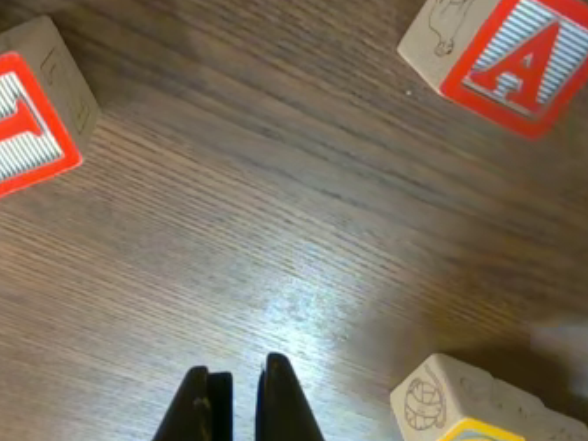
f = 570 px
> Point to any block. Write 'unknown' for anything that's not in the picture.
(515,34)
> Need depth of point (391,258) from the camera. (in centimetres) Tell me briefly.
Around 19.7 centimetres.
> Report the depth value at point (545,30). (in centimetres) Tell me briefly.
12.7 centimetres from the camera.
